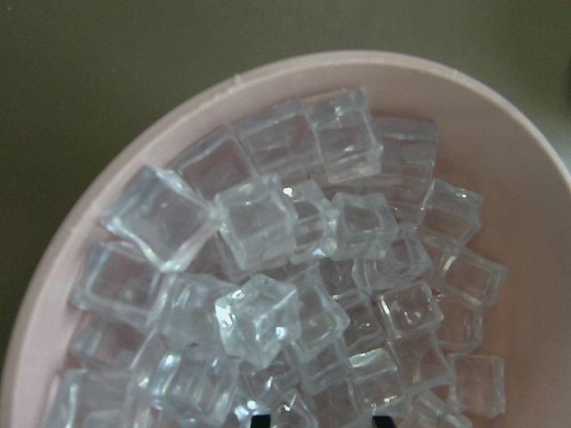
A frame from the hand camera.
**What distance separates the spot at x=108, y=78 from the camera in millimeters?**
The camera is 183 millimetres from the spot at x=108, y=78.

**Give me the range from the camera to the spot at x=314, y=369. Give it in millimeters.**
171 millimetres or so.

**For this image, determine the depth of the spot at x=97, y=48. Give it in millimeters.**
It's about 181 millimetres away.

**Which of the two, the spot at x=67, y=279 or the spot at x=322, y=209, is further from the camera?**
That's the spot at x=322, y=209.

